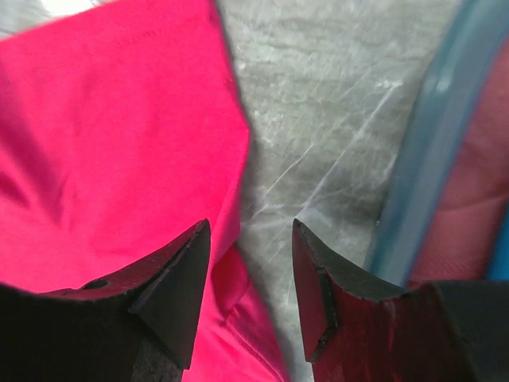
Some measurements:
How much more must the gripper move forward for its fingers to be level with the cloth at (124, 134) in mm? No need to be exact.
65

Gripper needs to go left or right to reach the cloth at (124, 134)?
left

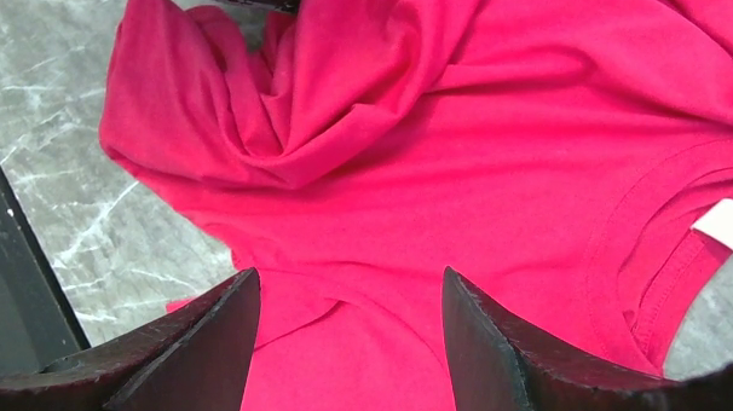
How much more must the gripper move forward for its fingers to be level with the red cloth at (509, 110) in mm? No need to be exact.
170

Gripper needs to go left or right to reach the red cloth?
right

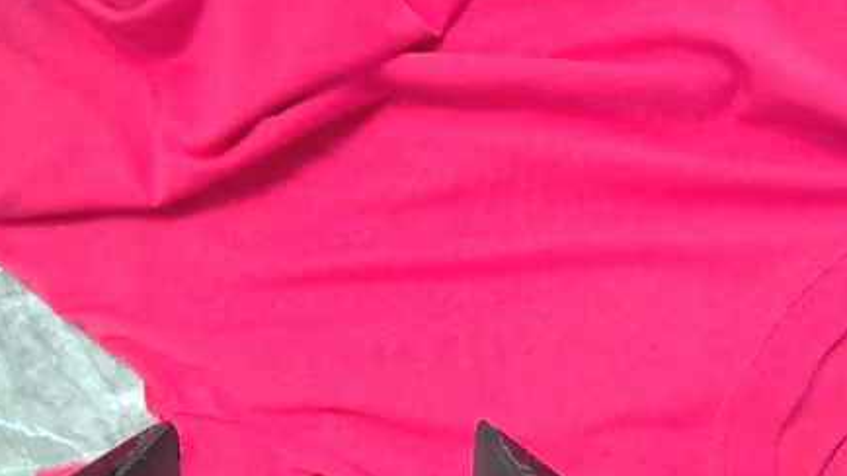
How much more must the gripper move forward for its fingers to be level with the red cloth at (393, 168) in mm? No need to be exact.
175

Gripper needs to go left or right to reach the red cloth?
right

